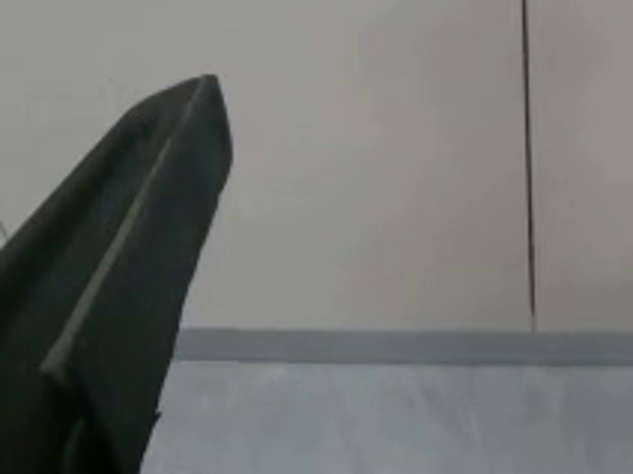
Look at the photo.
- camera to the spot at pixel (x=338, y=424) distance pls
Give it in mm. Roughly is fine.
= 881
- I'm trying to figure out if the spot at pixel (x=359, y=308) or the spot at pixel (x=413, y=76) is closer to the camera. Which?
= spot at pixel (x=413, y=76)
- How much farther from the viewer is the spot at pixel (x=362, y=180) than the spot at pixel (x=607, y=7)? Give it in mm. Roughly is fine.
= 137
- What's the distance between the spot at pixel (x=413, y=76) and the spot at pixel (x=362, y=180)? Give it in mm. Roughly is fine.
= 102
- Tell me how far into the scene the spot at pixel (x=476, y=40) sits, measured from the camera. Give it in mm. Roughly is fine.
= 595
- Estimate how far from the lens the spot at pixel (x=553, y=64) is. Give it in mm. Roughly is fine.
= 597
